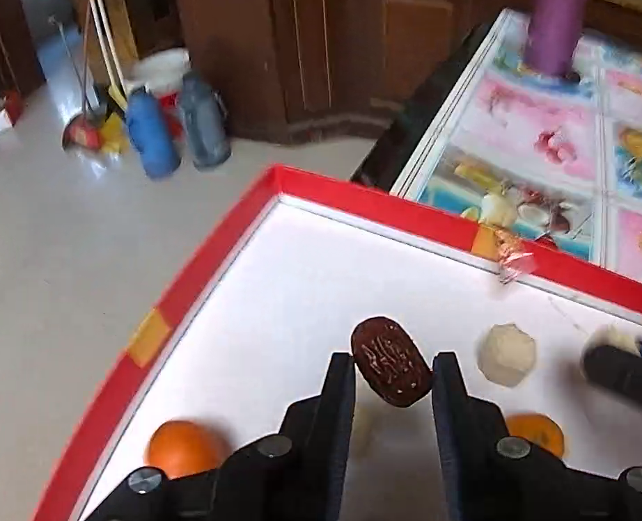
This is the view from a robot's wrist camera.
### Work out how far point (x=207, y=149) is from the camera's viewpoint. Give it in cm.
152.5 centimeters

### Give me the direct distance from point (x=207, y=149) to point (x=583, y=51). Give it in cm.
132.9 centimeters

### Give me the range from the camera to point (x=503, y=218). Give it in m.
0.266 meters

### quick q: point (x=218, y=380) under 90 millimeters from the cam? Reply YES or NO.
NO

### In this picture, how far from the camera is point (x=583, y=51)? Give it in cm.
45.7 centimeters

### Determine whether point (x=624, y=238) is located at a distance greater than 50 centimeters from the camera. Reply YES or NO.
NO

